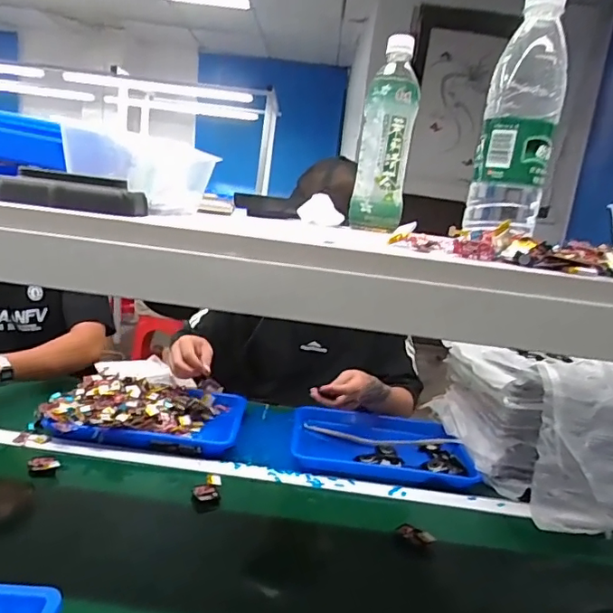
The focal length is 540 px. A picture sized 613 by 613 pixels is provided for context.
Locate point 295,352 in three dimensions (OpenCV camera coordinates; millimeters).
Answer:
(-25, 98, 1131)

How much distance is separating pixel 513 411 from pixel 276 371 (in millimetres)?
525

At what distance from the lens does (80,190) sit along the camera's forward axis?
0.40 m

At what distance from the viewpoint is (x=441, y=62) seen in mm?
2286

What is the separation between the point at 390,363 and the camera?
3.584 feet

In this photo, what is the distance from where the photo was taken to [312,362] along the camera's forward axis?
3.718 ft

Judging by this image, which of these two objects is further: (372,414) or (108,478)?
(372,414)

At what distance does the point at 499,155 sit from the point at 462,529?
563 millimetres

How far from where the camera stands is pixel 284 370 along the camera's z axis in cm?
114.6

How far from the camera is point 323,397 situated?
2.980 ft

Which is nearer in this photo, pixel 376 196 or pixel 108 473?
pixel 376 196

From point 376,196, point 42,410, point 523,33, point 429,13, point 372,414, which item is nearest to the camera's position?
point 523,33

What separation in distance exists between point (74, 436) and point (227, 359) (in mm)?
383

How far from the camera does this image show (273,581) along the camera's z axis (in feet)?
3.83

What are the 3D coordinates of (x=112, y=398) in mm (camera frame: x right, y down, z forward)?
(-336, 159, 911)

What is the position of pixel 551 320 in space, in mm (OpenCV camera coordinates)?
(375, 23, 830)

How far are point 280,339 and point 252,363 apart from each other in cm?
8.4

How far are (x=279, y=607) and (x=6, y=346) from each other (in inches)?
34.05

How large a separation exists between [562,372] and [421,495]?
0.27 m

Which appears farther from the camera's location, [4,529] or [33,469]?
[4,529]

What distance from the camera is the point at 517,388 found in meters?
0.78

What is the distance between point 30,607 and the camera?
0.46 meters

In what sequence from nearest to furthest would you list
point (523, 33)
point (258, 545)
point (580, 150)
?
point (523, 33)
point (258, 545)
point (580, 150)
